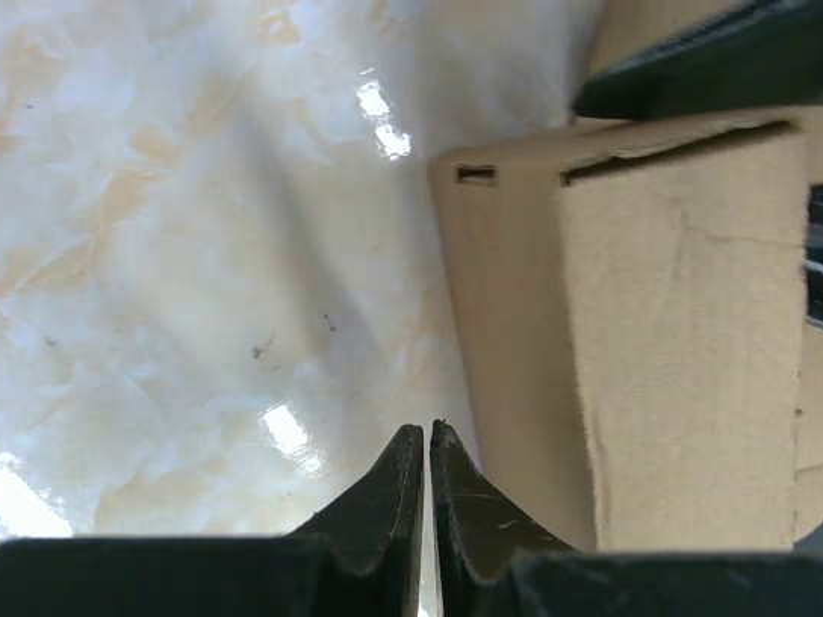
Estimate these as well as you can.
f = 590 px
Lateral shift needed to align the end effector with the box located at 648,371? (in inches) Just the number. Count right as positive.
1.8

